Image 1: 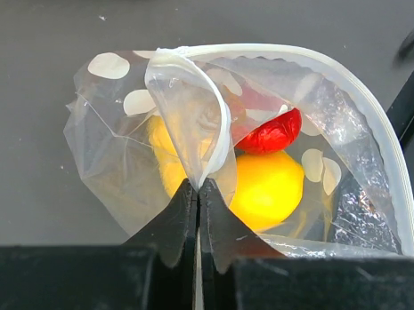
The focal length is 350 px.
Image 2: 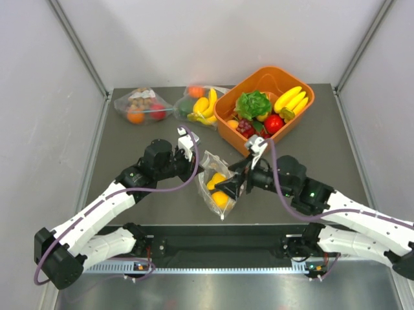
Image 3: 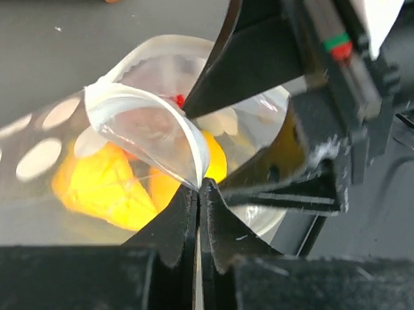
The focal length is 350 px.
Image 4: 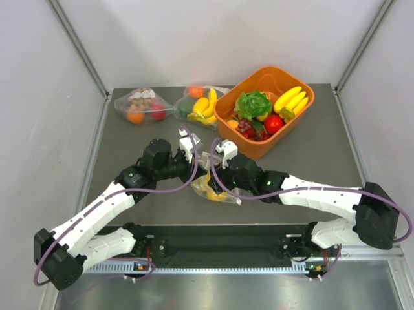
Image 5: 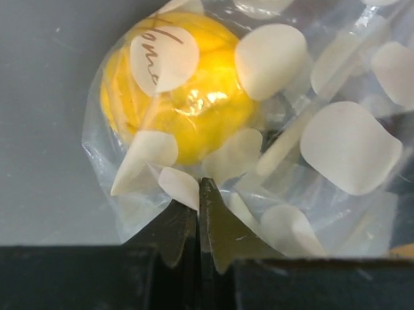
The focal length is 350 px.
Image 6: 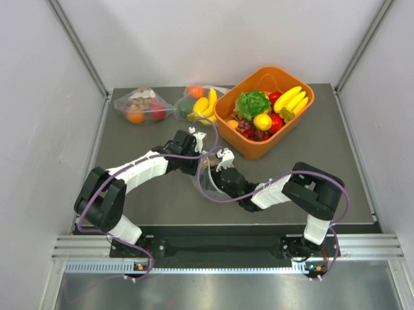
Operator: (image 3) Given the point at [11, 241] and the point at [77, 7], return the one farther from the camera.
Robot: The point at [77, 7]
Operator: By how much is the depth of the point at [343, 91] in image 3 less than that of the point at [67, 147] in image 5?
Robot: 6.3 centimeters
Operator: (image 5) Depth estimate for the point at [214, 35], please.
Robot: 14.0 centimeters
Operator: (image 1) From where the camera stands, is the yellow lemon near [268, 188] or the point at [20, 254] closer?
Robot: The point at [20, 254]
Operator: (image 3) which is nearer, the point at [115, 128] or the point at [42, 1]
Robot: The point at [115, 128]
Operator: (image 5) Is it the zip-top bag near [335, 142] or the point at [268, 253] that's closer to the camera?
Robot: The point at [268, 253]
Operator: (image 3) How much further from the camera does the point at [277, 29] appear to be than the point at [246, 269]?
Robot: 13.3 centimeters
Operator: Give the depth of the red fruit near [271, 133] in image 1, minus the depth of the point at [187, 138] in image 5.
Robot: 13.0 centimeters
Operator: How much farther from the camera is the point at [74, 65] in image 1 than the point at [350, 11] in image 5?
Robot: 16.5 centimeters
